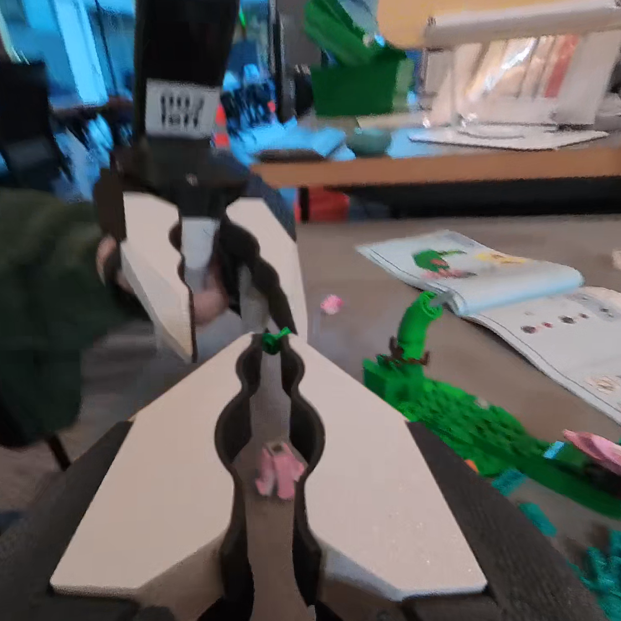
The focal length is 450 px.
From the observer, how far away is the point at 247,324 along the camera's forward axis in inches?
9.68

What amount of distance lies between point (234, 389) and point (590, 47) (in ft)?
2.530

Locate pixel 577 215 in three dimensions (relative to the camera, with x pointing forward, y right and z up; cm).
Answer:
(66.3, 35.1, 11.6)

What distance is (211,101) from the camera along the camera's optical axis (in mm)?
258

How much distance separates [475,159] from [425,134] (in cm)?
18.8

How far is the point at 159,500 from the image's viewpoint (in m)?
0.071

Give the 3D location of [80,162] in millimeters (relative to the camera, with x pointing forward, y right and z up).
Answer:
(3415, -1761, 1067)

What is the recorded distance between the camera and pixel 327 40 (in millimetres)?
1151

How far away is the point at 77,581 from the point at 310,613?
0.141 meters

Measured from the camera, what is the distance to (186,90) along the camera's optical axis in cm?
24.7

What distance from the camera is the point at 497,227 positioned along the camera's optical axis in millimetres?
596

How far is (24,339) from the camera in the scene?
0.312 meters

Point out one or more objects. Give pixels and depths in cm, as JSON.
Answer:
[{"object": "open instruction booklet", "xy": [546, 306], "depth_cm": 38.3}]

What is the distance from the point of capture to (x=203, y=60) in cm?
23.8
